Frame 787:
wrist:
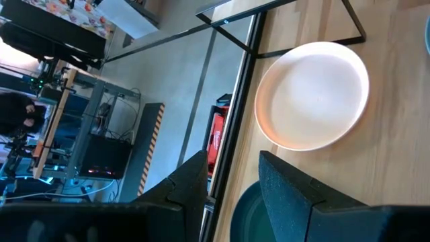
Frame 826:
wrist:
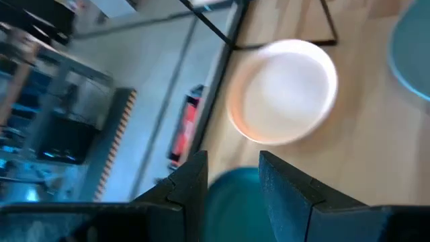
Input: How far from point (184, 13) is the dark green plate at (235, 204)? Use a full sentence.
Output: distance from the dark green plate at (235, 204) to point (184, 13) is roughly 2.337 metres
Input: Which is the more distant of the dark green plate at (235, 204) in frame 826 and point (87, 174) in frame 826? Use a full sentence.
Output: From the camera's viewpoint, the farther of the dark green plate at (235, 204) in frame 826 and point (87, 174) in frame 826 is point (87, 174) in frame 826.
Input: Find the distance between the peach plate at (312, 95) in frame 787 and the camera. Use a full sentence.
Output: The peach plate at (312, 95) in frame 787 is at a depth of 0.367 metres.
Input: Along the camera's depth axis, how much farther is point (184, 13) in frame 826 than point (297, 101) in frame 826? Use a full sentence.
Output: Relative to point (297, 101) in frame 826, point (184, 13) in frame 826 is further back by 1.923 metres.
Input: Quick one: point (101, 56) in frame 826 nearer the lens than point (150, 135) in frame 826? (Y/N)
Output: N
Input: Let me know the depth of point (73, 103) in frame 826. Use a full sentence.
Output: The estimated depth of point (73, 103) in frame 826 from the camera is 2.764 metres.
